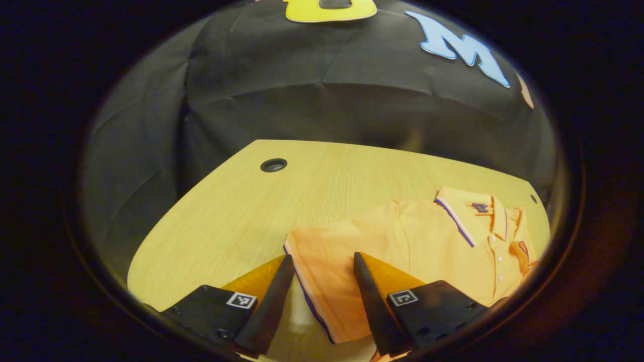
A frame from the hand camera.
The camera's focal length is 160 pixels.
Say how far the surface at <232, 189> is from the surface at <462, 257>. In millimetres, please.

About 372 millimetres

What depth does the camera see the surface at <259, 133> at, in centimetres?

About 49.0 centimetres

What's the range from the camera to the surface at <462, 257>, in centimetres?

About 13.7 centimetres

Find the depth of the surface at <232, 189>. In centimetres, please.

About 27.1 centimetres

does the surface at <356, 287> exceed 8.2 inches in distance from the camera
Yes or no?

No

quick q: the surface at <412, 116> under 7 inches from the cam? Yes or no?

No

